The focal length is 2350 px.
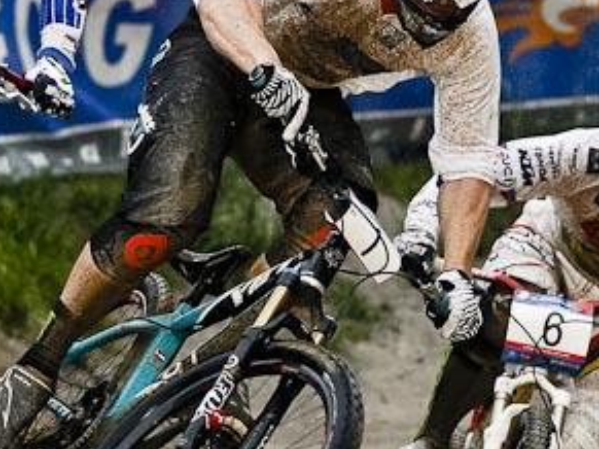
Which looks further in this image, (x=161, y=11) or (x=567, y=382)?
(x=161, y=11)

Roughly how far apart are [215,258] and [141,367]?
45 centimetres

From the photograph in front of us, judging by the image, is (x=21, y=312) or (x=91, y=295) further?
(x=21, y=312)

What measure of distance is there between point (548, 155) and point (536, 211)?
24.3 inches

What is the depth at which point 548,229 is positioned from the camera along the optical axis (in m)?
8.54

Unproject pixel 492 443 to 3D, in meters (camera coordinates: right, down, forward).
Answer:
(0.62, 0.70, 7.49)

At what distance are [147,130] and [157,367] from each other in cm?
77

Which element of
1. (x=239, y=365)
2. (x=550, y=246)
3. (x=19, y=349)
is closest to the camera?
(x=239, y=365)

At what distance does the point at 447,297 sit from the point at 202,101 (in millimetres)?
978

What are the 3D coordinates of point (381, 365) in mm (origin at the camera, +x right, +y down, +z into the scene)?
(466, 799, 13319)

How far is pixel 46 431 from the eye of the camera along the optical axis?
7.66 metres

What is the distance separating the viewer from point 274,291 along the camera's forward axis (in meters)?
7.14

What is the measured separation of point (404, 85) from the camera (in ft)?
44.9

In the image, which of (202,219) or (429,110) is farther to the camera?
(429,110)

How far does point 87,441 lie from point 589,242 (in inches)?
77.4

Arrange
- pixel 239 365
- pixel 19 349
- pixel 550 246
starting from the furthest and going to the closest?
pixel 19 349
pixel 550 246
pixel 239 365

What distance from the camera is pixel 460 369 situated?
8165 millimetres

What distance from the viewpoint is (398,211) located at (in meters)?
13.7

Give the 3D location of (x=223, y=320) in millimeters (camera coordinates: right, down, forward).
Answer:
(-242, 305, 7524)

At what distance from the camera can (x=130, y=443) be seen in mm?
7160

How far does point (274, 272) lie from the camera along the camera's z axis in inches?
283

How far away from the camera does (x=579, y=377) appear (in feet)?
26.5

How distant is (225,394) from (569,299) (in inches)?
62.4
